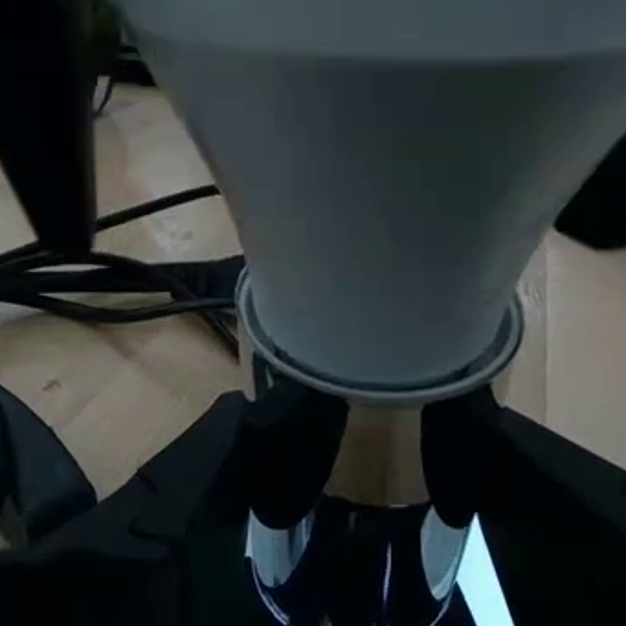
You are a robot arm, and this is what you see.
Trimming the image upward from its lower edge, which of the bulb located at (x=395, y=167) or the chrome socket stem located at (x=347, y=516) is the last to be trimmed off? the bulb
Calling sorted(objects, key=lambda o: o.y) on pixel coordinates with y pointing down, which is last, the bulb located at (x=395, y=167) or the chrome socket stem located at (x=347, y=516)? the chrome socket stem
